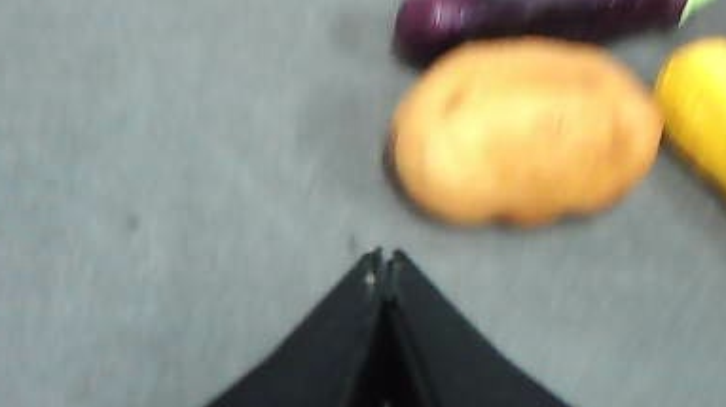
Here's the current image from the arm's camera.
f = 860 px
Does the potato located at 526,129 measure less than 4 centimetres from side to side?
No.
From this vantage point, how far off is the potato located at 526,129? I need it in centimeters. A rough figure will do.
27 centimetres.
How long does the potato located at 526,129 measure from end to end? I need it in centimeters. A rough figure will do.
9 centimetres.
